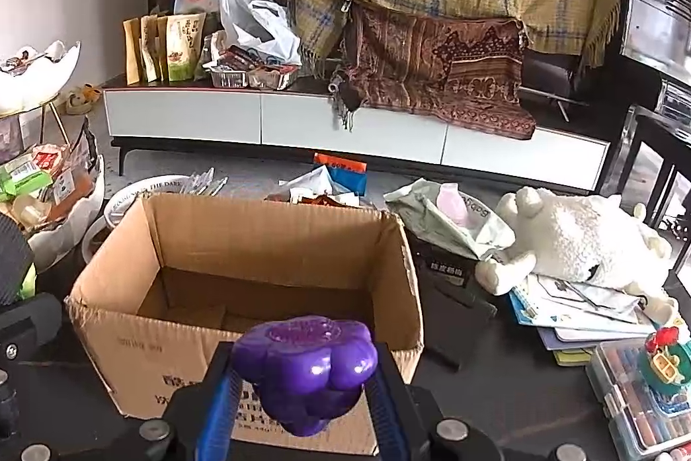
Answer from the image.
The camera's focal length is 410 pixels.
The purple grape toy @ (308,366) measures 34 mm across.
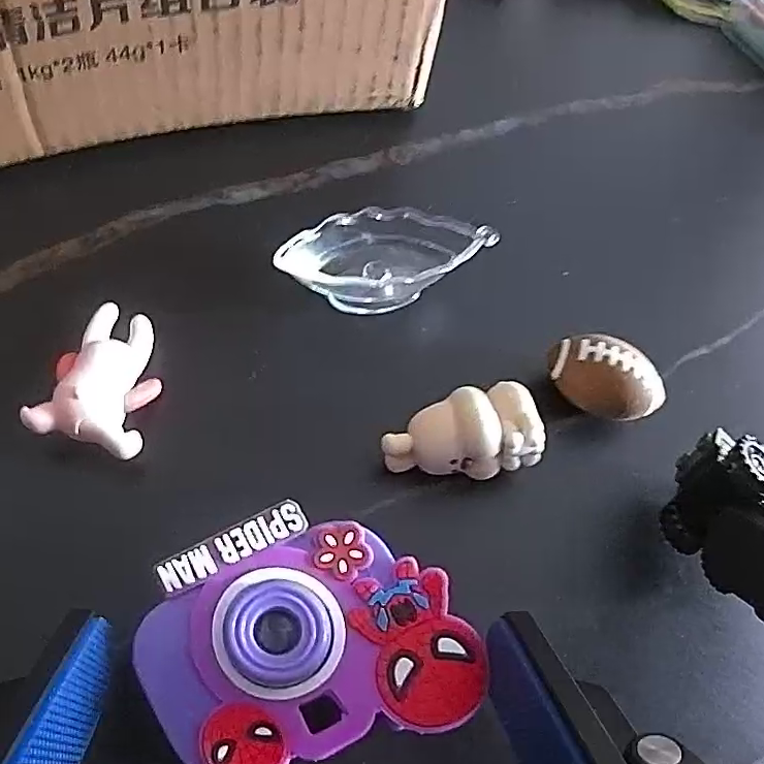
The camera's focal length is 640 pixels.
The figurine @ (476,432) measures 20 mm across.
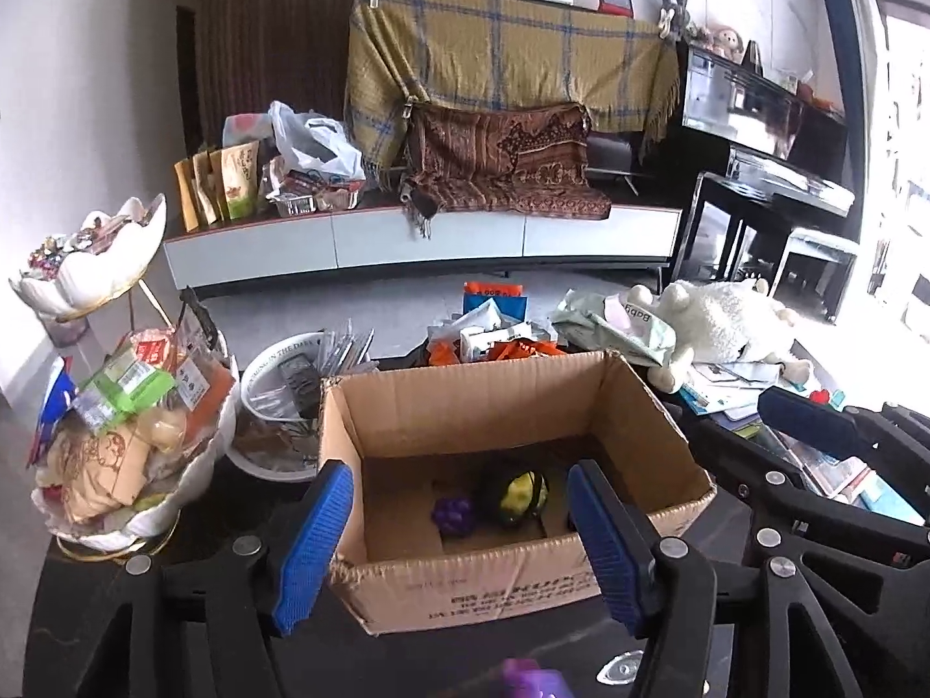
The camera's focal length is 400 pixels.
The small purple toy @ (452,516) measures 38 mm across.
